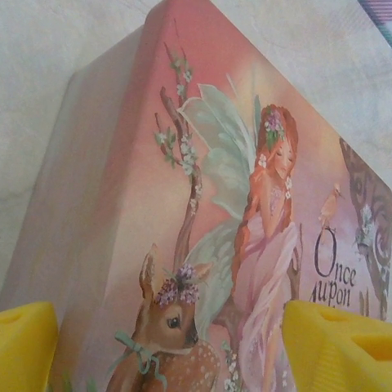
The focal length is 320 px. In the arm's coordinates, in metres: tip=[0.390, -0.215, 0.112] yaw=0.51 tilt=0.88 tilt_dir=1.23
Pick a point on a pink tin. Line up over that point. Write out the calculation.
Pink tin: at (237, 164)
Going straight down, the gripper lands at: (159, 315)
Offset right in the image ~ 0.036 m
Offset up in the image ~ 0.050 m
Image right, in the arm's axes = (cos(yaw), sin(yaw)) = (cos(0.51), sin(0.51)) = (0.873, 0.488)
Image up, in the arm's axes = (-sin(yaw), cos(yaw)) = (-0.488, 0.873)
Move = offset right * image right + offset up * image up = 0.036 * (0.873, 0.488) + 0.050 * (-0.488, 0.873) = (0.007, 0.061) m
Target = tip + move = (0.390, -0.215) + (0.007, 0.061) = (0.397, -0.154) m
Length of the move = sqrt(0.007**2 + 0.061**2) = 0.061 m
Already lined up (within 0.02 m)? 0.061 >= 0.02, so no
